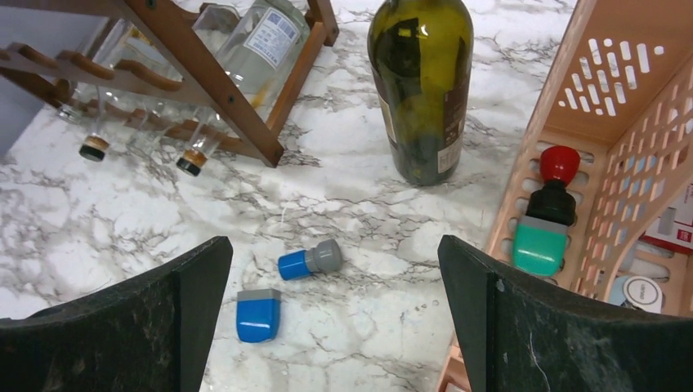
<question>To make 'the bottle at 419,33 is ___ the camera than the blue cap at 258,306' true, which would you put in the blank, closer to or farther from?</question>
<answer>closer to</answer>
<question>In the camera's view, shifting the gripper which way, right or left, would widen the sideways gap to the bottle at 419,33?</question>
<answer>left</answer>
<question>A robot must accept the correct claim about distance to the camera. Which does it accept: the blue cap at 258,306 is nearer or the bottle at 419,33 is nearer?</question>
<answer>the bottle is nearer</answer>
<question>Moving a pointer leftward across the image, is the blue cap at 258,306 reached after the bottle at 419,33?</question>
<answer>yes</answer>
